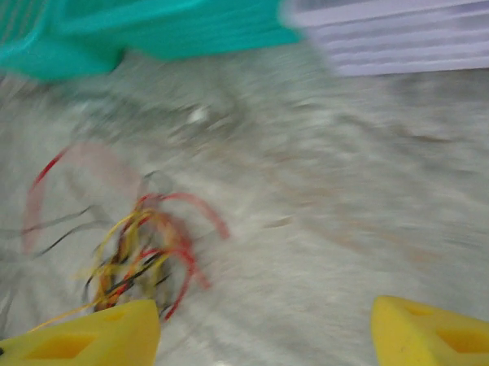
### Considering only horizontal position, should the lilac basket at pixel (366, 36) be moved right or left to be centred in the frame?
left

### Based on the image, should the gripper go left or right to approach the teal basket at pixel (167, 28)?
left

